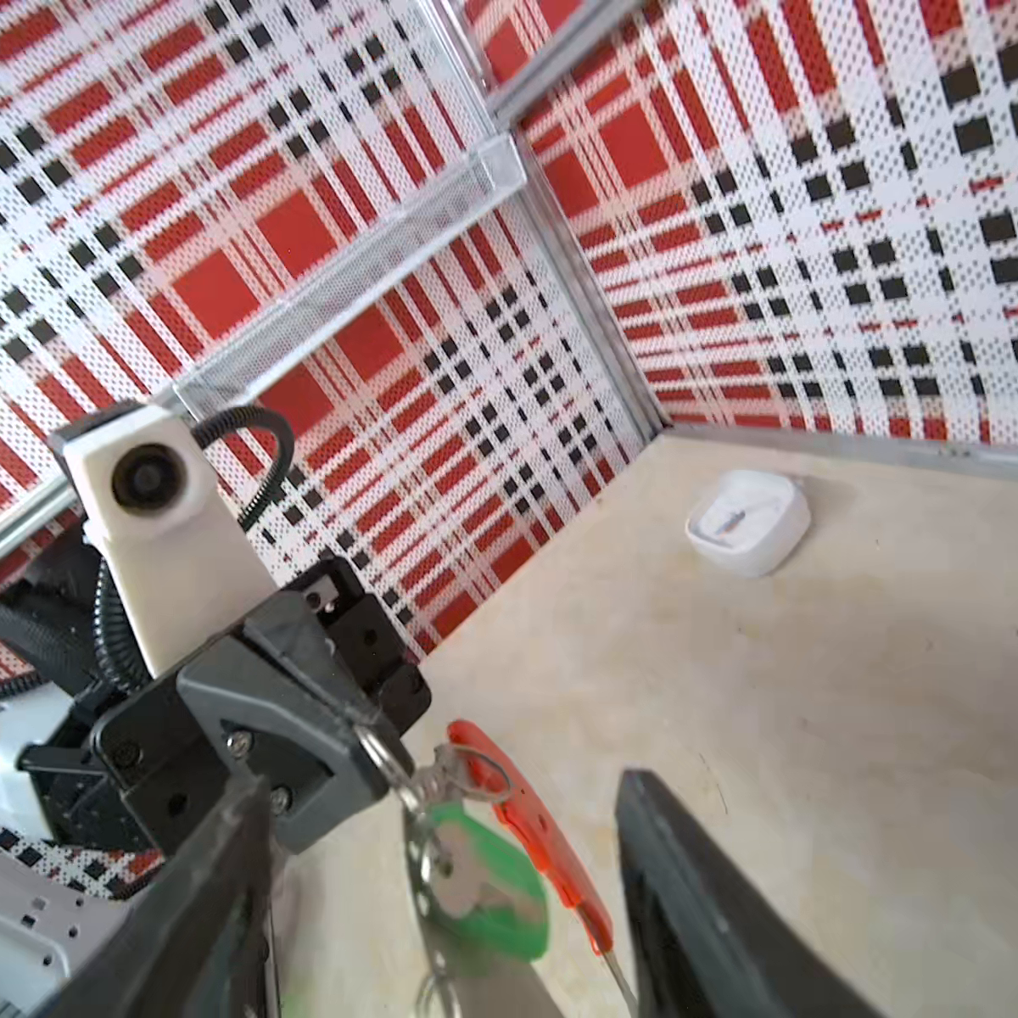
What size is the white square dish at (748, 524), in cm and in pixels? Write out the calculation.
Actual span: about 9.8 cm
Opposite edges: (718, 565), (785, 476)
Span in the image = sqrt((785 - 718)^2 + (565 - 476)^2) = 111 px
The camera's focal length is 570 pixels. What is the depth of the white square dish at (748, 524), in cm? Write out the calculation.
Distance from the camera = focal length * actual span / span in the image = 570 * 9.8 / 111 = 50.3 cm
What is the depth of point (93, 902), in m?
0.409
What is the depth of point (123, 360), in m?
0.633
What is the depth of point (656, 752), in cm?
45.4
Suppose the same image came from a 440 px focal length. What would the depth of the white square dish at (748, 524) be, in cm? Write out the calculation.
Distance from the camera = focal length * actual span / span in the image = 440 * 9.8 / 111 = 38.8 cm
